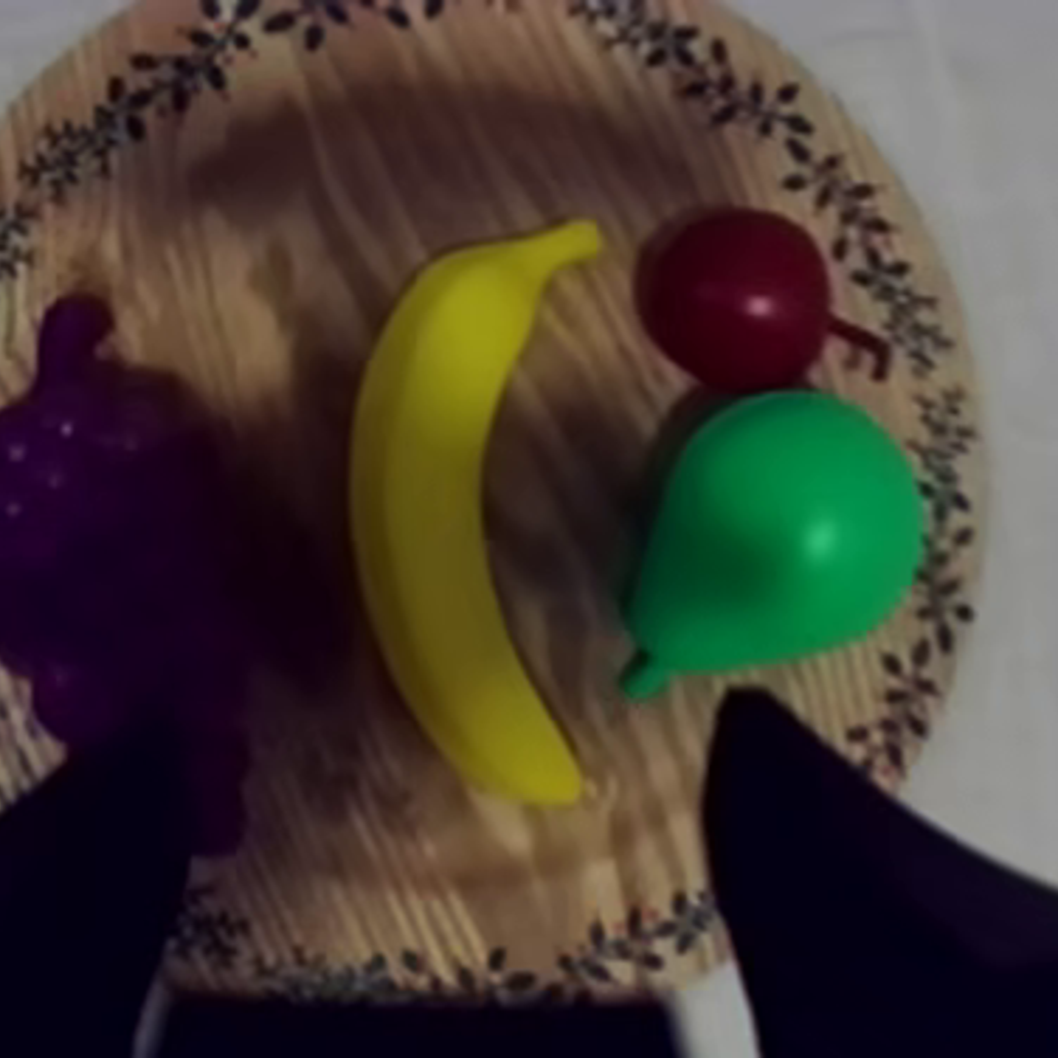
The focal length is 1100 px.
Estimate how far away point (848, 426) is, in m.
0.243
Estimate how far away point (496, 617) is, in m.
0.254
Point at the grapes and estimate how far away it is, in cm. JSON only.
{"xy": [94, 578], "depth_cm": 21.9}
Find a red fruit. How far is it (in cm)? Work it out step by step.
Location: (733, 294)
Opposite edges: (689, 222), (793, 383)
Size in pixels = sqrt((793 - 689)**2 + (383 - 222)**2) = 192 px
Actual size ~ 4.6 cm
Distance = focal length * actual size / size in pixels = 1100 * 4.6 / 192 = 26.4 cm
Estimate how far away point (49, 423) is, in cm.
22.0
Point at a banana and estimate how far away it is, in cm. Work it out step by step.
Location: (460, 536)
Opposite edges: (461, 781), (478, 246)
Size in pixels = sqrt((478 - 461)**2 + (781 - 246)**2) = 535 px
Actual size ~ 13.0 cm
Distance = focal length * actual size / size in pixels = 1100 * 13.0 / 535 = 26.7 cm
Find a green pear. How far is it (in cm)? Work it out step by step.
Location: (775, 536)
Opposite edges: (639, 559), (921, 493)
Size in pixels = sqrt((921 - 639)**2 + (559 - 493)**2) = 290 px
Actual size ~ 7.0 cm
Distance = focal length * actual size / size in pixels = 1100 * 7.0 / 290 = 26.6 cm
